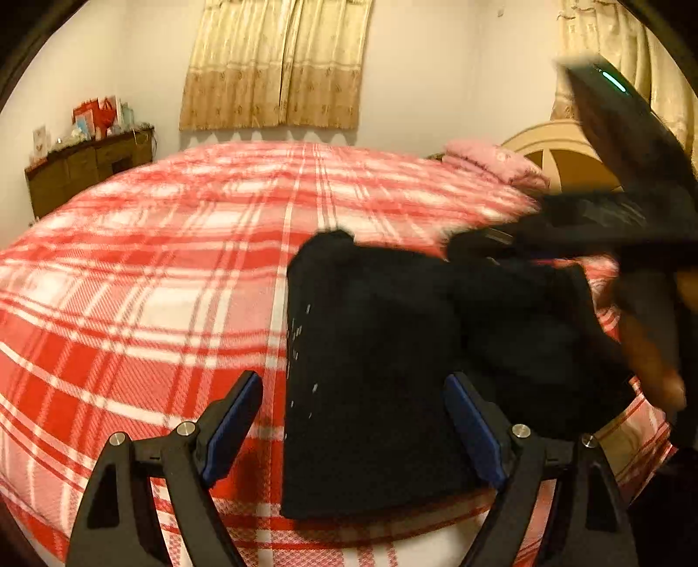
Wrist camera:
Measured from the camera, the red plaid bed at column 153, row 284 is 17.6 cm away.
The pink pillow at column 493, row 164 lies at roughly 107.3 cm from the camera.
The straight-line distance between the red plaid bed at column 153, row 284 and the black pants at column 393, row 358 is 19.4 cm.
